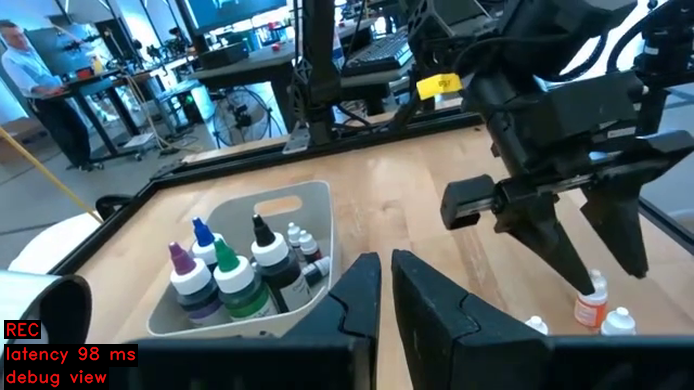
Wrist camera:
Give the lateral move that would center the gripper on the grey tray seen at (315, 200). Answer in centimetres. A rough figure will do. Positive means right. -5
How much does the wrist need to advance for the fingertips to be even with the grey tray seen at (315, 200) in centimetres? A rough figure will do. 29
